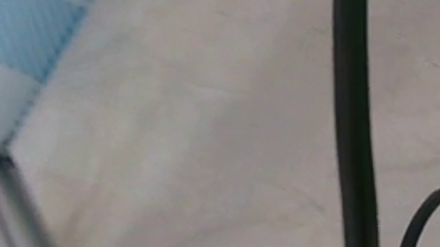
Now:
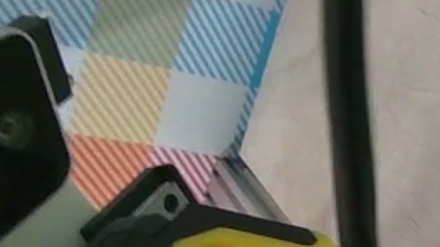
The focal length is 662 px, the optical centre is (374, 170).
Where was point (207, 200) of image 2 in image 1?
out of view
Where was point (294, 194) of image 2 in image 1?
[55, 191]
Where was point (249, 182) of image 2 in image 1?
[14, 182]
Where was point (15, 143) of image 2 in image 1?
moved
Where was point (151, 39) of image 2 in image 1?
out of view
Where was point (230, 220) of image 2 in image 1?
moved
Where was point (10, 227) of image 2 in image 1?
out of view
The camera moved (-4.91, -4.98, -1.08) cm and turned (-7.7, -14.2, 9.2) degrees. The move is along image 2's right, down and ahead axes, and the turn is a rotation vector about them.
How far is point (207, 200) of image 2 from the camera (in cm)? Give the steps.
Match in image 1: out of view, so can't triangulate
Depth by eye ≈ 76.1 cm
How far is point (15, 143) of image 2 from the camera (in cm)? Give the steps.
Match in image 1: it moved, so can't triangulate
Depth by eye ≈ 14.7 cm
